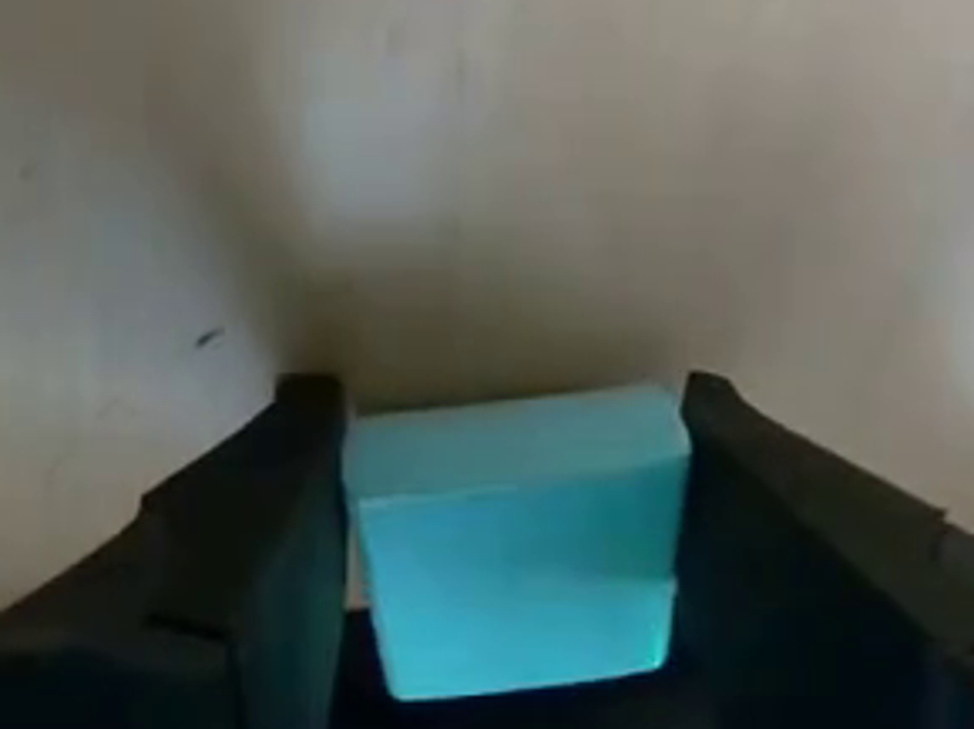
> The small cyan block — how wide is it in reality? Use a full sentence.
The estimated width of the small cyan block is 28 millimetres.
